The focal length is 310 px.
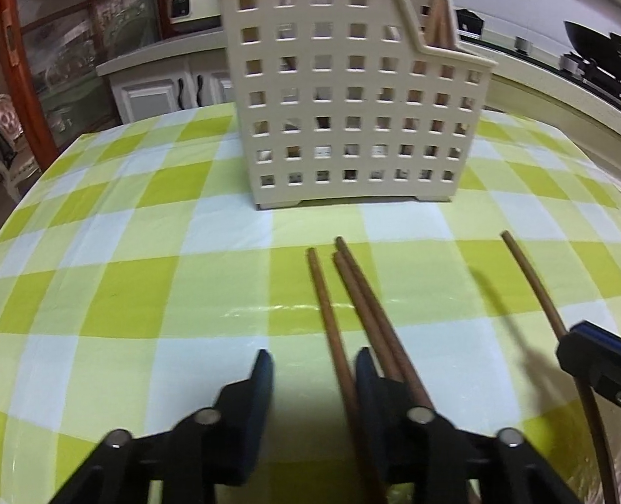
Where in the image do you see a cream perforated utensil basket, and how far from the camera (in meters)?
[345, 100], 0.150 meters

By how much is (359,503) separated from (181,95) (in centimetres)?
85.3

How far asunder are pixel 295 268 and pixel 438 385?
94 mm

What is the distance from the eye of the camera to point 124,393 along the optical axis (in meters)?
0.116

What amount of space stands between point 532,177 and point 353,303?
0.803 feet

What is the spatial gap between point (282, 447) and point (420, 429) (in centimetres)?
6.1

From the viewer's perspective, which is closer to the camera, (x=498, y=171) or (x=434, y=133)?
(x=434, y=133)

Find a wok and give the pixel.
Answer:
(610, 55)

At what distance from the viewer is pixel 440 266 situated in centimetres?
16.5

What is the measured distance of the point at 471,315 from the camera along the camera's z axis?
0.465ft

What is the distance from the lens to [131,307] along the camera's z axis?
15.1 cm

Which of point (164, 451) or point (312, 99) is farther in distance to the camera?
point (312, 99)

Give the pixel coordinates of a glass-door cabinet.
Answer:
(65, 55)

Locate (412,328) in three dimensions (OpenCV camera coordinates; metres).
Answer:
(0.049, 0.036, 0.138)

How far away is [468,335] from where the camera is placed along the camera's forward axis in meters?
0.134

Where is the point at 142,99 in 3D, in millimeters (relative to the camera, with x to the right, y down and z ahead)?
(-494, -467, 736)

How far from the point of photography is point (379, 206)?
0.202m

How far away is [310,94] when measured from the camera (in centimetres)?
14.6

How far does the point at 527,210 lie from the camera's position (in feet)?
0.674
